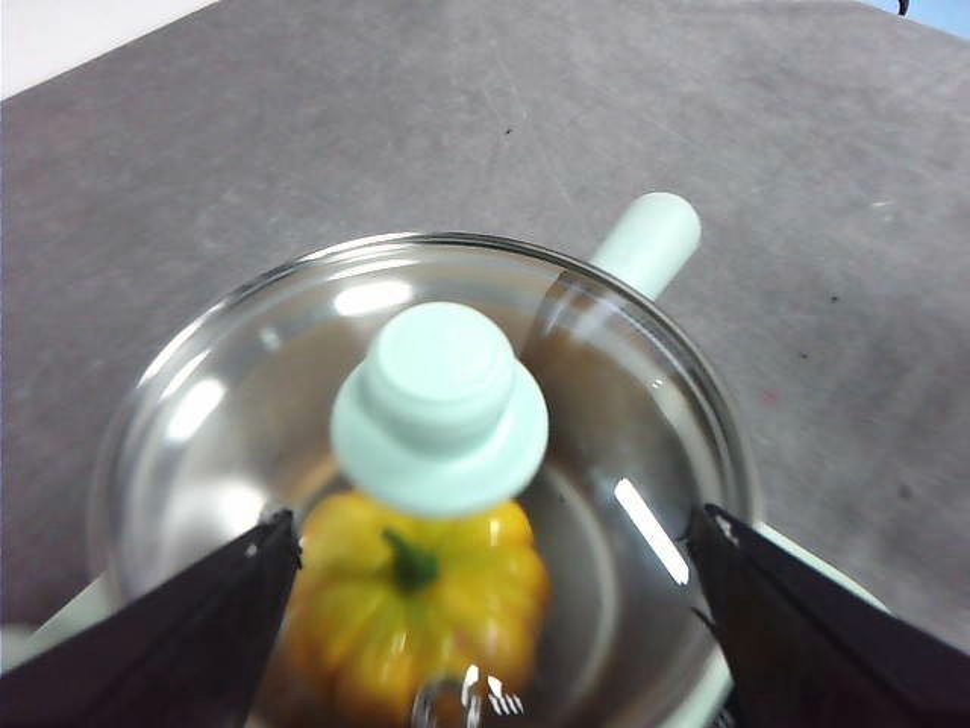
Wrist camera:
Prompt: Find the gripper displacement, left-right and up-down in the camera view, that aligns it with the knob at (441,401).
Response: 0.012 metres left, 0.016 metres up

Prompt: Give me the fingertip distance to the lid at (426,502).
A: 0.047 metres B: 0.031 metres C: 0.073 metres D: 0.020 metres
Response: B

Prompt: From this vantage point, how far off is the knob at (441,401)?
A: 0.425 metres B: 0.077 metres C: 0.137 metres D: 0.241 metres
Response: C

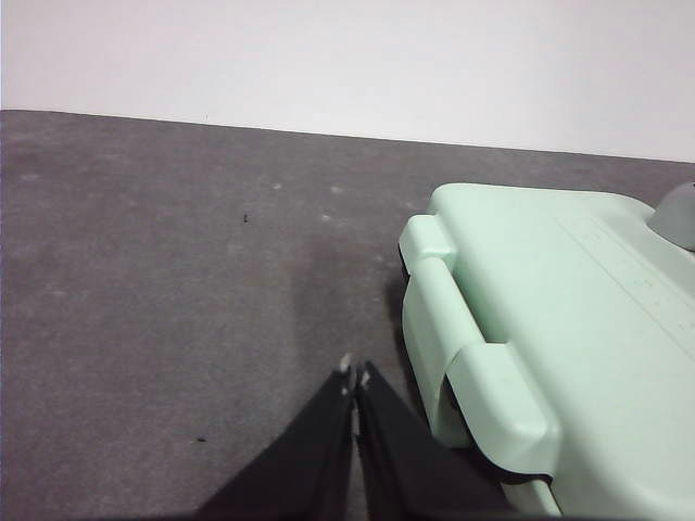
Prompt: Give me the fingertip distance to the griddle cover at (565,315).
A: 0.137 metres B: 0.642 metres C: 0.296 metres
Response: A

